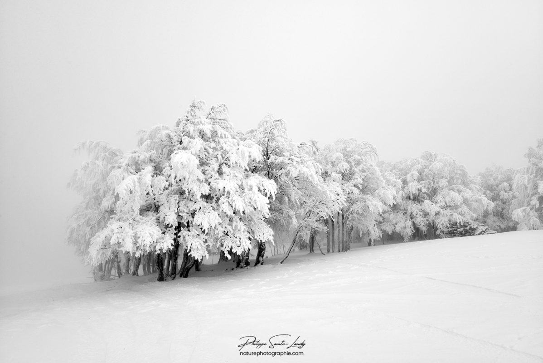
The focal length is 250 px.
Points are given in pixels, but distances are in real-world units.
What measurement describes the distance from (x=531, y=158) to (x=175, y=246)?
28.4m

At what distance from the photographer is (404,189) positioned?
1021 inches

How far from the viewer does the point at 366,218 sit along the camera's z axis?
69.9 ft

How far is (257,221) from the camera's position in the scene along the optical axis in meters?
12.1

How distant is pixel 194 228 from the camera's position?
10.7 metres

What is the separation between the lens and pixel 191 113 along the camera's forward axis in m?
12.1

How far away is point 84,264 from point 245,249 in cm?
736

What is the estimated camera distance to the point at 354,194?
1867 centimetres

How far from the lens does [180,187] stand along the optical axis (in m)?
11.0

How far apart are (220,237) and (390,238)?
100 ft

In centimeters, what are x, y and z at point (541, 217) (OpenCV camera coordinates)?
(2314, 309, 2181)

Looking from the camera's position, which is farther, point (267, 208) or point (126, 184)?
point (267, 208)

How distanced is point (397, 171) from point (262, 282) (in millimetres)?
24053

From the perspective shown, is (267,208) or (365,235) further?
(365,235)

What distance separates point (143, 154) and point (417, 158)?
27.4 m

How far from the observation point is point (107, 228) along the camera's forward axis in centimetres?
911

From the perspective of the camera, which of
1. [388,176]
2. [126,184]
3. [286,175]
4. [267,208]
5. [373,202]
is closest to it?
[126,184]

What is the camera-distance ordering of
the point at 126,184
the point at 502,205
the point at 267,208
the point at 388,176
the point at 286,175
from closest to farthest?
the point at 126,184 < the point at 267,208 < the point at 286,175 < the point at 388,176 < the point at 502,205

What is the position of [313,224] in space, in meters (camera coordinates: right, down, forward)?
(2.76, 2.82, 16.75)

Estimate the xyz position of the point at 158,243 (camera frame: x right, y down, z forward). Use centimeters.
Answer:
(-417, 230, 938)

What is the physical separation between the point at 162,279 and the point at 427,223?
82.6 feet

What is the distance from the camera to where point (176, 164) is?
945 centimetres
